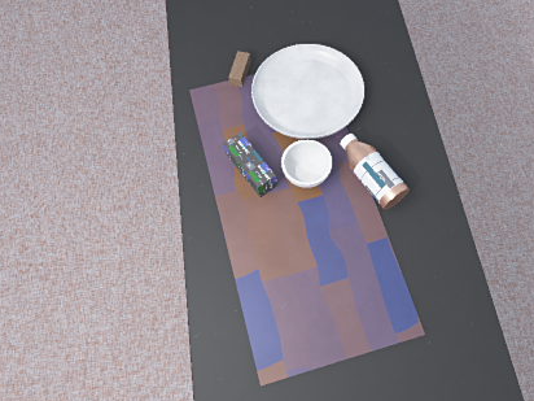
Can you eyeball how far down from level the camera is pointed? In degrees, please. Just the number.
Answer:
66
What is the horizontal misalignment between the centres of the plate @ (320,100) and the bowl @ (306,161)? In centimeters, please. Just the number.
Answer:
16.9
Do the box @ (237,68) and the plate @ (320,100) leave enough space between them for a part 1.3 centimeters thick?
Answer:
yes
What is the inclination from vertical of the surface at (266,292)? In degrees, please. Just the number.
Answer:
90
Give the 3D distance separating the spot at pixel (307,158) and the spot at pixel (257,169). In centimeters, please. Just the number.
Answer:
10.6
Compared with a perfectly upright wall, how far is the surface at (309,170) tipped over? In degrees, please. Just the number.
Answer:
89
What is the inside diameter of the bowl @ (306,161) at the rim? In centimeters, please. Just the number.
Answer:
8.2
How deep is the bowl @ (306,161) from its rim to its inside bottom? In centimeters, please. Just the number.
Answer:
3.8
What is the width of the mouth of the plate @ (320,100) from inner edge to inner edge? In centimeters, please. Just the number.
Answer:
21.7
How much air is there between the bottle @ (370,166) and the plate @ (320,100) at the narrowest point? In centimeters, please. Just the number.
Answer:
2.6
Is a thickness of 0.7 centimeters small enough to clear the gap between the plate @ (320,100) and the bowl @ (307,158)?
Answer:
yes
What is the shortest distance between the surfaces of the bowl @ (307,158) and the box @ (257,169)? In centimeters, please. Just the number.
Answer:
1.6
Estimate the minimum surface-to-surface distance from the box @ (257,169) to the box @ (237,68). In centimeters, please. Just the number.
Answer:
13.2
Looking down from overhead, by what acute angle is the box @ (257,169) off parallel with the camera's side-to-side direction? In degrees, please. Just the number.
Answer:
55
